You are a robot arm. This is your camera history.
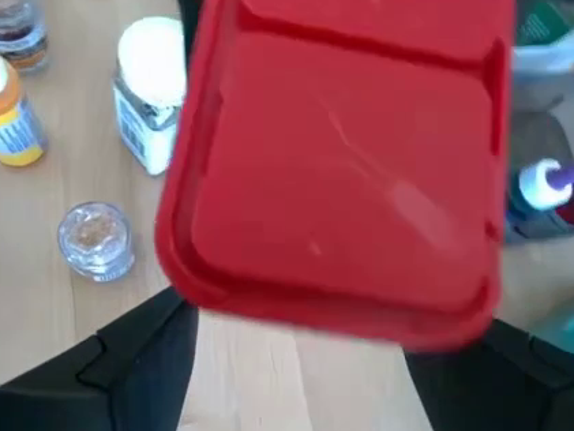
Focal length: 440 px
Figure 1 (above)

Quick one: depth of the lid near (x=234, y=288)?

5.6 centimeters.

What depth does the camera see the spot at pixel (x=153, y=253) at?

29.5 centimeters.

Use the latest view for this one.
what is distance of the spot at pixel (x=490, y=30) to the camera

6.8 centimeters.

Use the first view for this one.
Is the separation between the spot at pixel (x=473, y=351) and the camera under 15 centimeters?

Yep.

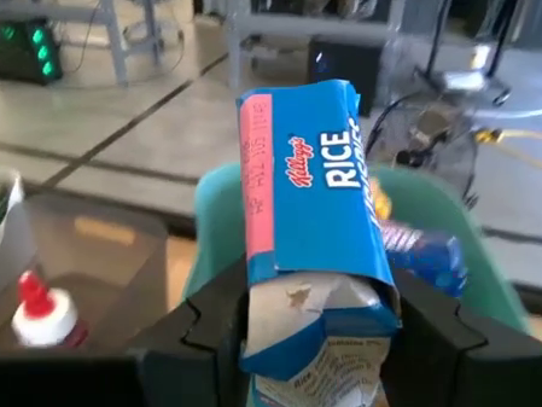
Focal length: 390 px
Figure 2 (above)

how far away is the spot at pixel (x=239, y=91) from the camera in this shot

309.4 centimeters.

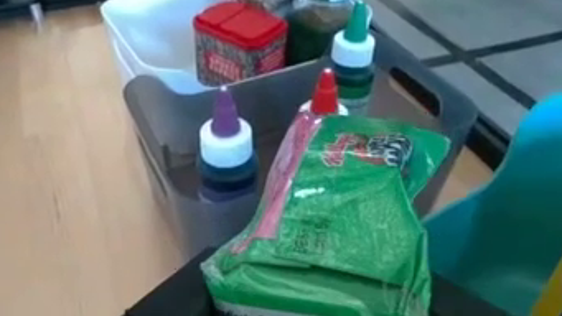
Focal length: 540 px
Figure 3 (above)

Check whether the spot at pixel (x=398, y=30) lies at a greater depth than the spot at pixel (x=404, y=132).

Yep.

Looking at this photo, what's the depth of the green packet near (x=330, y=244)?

8.6 centimeters.

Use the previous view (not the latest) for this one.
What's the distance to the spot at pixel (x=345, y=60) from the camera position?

260.4 centimeters.

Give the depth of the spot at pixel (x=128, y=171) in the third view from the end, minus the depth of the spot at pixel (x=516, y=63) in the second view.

-344.5 centimeters.

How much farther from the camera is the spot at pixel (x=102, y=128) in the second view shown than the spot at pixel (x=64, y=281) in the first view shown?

226.9 centimeters.

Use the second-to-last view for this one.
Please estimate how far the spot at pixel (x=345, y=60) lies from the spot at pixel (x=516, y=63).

225.0 centimeters.

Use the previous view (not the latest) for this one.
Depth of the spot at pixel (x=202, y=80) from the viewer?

328.5 centimeters.

